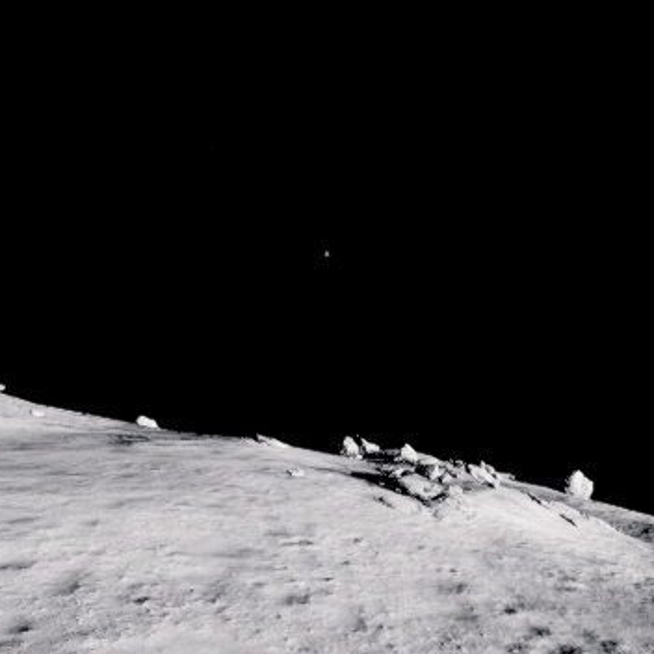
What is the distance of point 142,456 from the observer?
17529mm

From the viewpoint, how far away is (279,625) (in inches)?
309

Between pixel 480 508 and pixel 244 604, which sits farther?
pixel 480 508

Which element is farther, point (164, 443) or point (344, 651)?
point (164, 443)

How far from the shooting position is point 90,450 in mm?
17490

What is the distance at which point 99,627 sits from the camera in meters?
6.73

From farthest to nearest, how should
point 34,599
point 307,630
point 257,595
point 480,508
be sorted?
point 480,508, point 257,595, point 307,630, point 34,599

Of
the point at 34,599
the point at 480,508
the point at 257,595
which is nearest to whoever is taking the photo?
the point at 34,599

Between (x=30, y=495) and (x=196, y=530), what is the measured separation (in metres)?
3.57

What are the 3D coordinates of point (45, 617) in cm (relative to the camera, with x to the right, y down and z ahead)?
(-337, 351, 673)

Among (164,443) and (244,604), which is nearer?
(244,604)

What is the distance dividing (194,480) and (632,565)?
1292 cm

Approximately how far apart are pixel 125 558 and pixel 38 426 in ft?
49.6

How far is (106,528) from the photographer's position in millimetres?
10320

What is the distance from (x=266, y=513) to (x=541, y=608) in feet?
19.4

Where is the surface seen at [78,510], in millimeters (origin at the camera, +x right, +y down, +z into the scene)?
(-4867, 3642, 11173)

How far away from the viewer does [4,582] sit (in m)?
7.54

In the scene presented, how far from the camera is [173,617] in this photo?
24.4 ft

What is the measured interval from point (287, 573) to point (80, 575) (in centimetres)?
343

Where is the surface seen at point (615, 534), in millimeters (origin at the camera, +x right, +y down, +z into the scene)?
(11301, 8335, 23558)

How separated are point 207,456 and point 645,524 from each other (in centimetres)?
2834

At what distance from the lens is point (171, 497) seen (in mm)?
13056

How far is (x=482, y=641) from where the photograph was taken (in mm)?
8630
